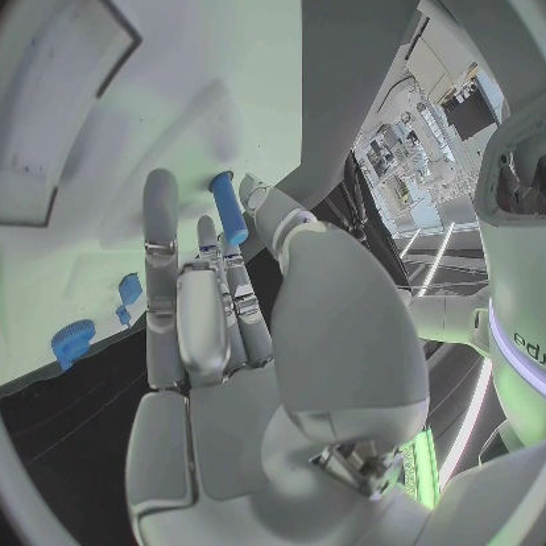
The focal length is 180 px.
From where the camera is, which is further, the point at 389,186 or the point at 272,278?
the point at 389,186

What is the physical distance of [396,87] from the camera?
1340 mm

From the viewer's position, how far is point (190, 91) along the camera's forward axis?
0.059 metres

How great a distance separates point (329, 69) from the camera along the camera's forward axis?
9.5 cm

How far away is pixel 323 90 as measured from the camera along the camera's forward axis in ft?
0.380

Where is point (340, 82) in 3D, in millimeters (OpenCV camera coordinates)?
(61, -138, 116)

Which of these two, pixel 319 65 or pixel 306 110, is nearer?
pixel 319 65

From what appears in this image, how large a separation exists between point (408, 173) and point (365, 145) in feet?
3.015

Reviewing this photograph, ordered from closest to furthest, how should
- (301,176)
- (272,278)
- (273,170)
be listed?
(273,170)
(301,176)
(272,278)

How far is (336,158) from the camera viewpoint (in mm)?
311

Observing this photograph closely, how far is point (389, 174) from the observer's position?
99.71 inches

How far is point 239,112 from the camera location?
0.090 m

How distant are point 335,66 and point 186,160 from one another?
4.98 inches

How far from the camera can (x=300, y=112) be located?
0.126 meters

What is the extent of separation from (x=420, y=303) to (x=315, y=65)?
0.474m

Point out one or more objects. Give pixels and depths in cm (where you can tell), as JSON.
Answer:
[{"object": "board", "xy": [169, 52]}, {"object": "blue peg", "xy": [230, 207], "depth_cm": 12.0}]

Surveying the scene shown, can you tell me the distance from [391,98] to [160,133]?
8.858 ft

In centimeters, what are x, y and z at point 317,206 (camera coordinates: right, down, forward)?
(16.6, -20.1, 63.5)
